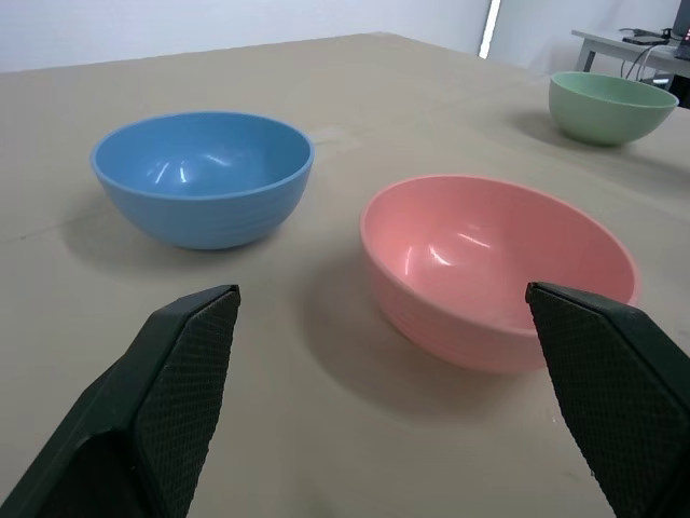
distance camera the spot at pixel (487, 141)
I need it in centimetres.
Approximately 47.1 cm

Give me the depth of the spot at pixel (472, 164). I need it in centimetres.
Approximately 41.6 cm

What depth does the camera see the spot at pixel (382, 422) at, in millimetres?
Approximately 185 mm

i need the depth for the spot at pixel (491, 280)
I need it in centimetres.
Approximately 25.6 cm

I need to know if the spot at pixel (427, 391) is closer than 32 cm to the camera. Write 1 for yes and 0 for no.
1

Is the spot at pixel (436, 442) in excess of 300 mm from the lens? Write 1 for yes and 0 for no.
0

